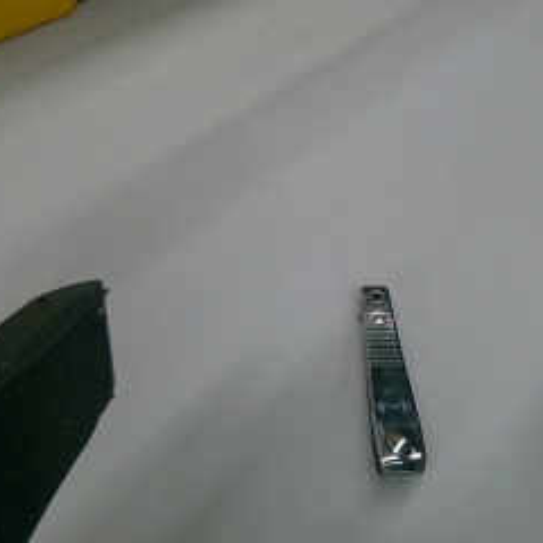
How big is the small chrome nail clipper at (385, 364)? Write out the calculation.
Real span ≈ 5.8 cm
Endpoints: (372, 285), (403, 474)
Apparent span = √((403 − 372)² + (474 − 285)²) = 192 px
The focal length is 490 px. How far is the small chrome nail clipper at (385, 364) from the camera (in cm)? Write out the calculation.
Distance from the camera = focal length × real span / apparent span = 490 × 5.8 / 192 = 14.8 cm
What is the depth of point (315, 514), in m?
0.127
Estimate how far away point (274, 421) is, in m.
0.139
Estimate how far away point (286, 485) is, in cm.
13.0
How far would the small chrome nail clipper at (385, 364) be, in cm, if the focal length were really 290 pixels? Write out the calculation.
Distance from the camera = focal length × real span / apparent span = 290 × 5.8 / 192 = 8.8 cm
